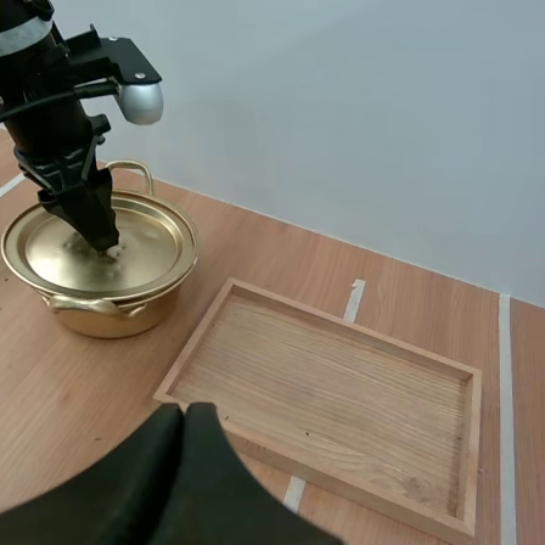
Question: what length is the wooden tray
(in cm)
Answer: 25.8

